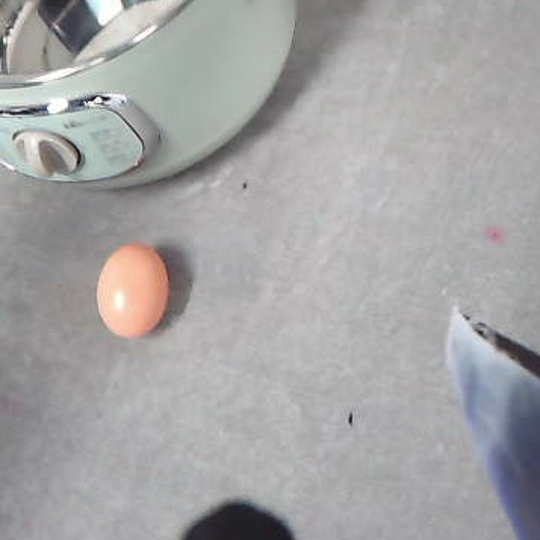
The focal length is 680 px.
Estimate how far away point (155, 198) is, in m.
0.472
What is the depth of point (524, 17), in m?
0.451
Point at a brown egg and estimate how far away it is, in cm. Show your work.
Position in the image: (132, 286)
Endpoints: (133, 244), (133, 336)
Size in pixels = 336 - 244 = 92 px
Actual size: about 5.6 cm
Distance from the camera = focal length * actual size / size in pixels = 680 * 5.6 / 92 = 41.4 cm
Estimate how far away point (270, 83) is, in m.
0.448
